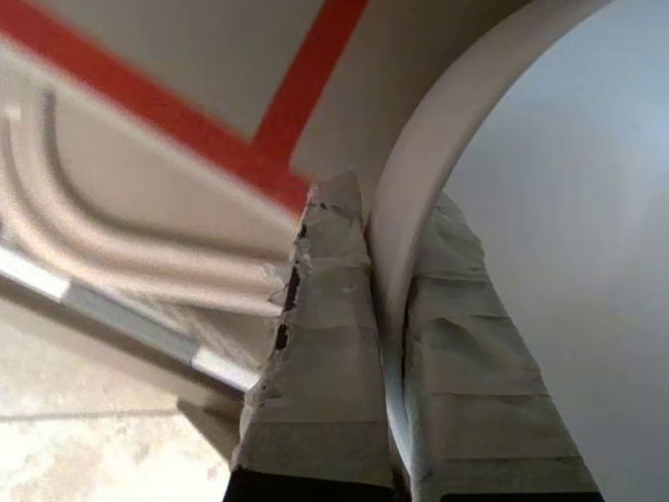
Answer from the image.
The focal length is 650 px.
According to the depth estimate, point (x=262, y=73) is 0.14 metres from the camera.
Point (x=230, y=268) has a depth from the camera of 0.24 metres.
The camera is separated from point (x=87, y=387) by 0.60 metres.
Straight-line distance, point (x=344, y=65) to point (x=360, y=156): 0.02 metres.
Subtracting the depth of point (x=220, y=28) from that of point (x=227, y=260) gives 0.11 metres.
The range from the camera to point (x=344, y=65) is 0.14 metres.
